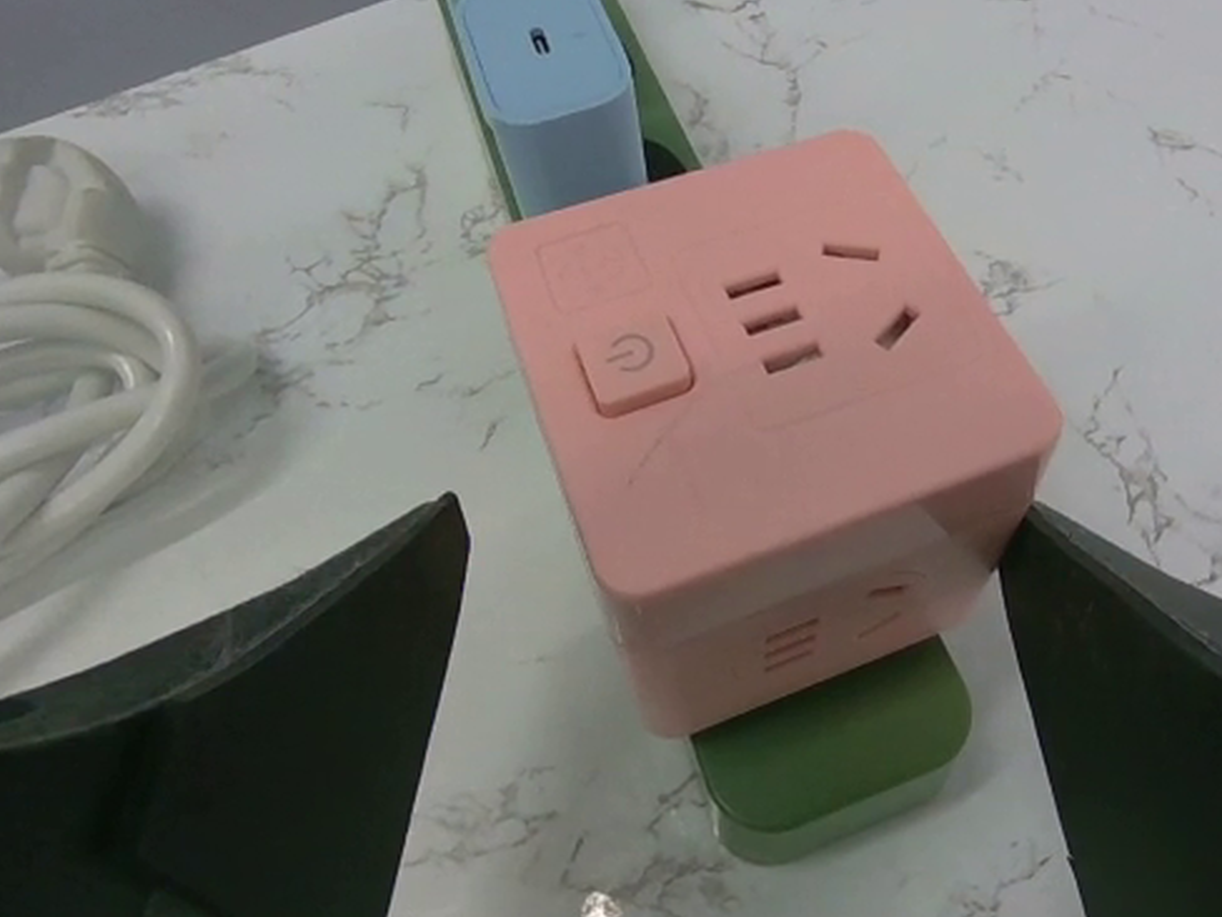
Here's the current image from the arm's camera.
1. A rope from the camera is just long enough to reach the socket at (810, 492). Would it reach the light blue plug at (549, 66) too?
no
2. Seen from the camera, which direction should I sweep my arm to get from the light blue plug over to the socket: left or right?
right
3. If a divider is placed between the light blue plug and the socket, on which side of it in the image does the light blue plug end up, left or right?
left
4. To drag a selection box from the center of the socket to the center of the light blue plug in top-origin pixel coordinates, would the y displacement be negative or positive?
negative
